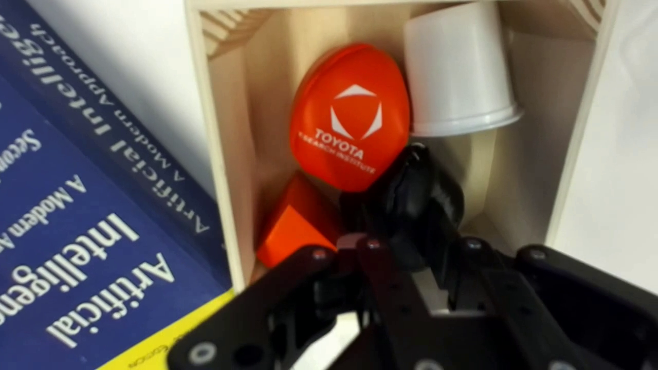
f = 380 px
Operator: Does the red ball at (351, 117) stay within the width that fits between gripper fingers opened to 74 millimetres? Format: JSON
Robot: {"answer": true}
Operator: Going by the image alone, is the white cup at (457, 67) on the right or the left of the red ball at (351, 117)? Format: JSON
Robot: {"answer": "right"}
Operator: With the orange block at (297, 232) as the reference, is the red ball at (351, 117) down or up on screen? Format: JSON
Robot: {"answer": "up"}
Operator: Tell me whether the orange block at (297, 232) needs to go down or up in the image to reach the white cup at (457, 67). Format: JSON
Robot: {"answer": "up"}
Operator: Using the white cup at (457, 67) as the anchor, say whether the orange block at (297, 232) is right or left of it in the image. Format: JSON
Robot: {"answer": "left"}
